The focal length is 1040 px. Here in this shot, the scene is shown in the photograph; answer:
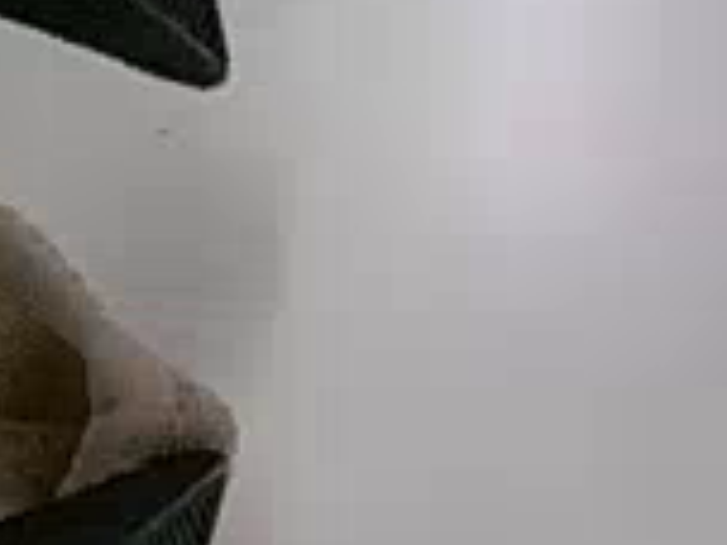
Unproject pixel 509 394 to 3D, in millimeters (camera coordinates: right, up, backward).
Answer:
(46, -38, -322)

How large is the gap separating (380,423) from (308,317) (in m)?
0.037

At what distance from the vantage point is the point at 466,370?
31.6 centimetres

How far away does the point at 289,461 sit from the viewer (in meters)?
0.291

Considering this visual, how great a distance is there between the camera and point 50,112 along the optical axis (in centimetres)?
27.3

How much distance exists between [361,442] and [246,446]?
0.033m

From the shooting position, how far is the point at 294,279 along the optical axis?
0.296 meters

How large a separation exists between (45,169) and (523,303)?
141 millimetres

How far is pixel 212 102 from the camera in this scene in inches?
11.37

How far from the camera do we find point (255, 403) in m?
0.288

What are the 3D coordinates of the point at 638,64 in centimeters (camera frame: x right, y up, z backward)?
(9.6, 7.3, -35.3)

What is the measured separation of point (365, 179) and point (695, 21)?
14.8 centimetres

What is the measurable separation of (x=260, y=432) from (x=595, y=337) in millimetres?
115

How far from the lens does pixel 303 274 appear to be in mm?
297

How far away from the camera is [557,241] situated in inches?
13.15

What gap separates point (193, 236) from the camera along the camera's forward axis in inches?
11.21

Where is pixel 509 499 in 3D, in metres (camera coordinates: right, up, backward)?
(0.046, -0.070, -0.320)

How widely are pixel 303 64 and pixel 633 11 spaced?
12.6 cm
